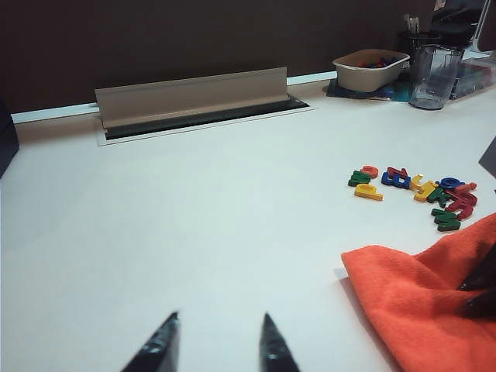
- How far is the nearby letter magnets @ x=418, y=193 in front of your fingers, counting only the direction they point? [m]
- Looks like 0.296 m.
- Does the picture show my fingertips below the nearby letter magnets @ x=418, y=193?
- Yes.
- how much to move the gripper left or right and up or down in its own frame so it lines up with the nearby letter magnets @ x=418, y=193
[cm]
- Move the gripper 19.9 cm to the right and 12.8 cm down.
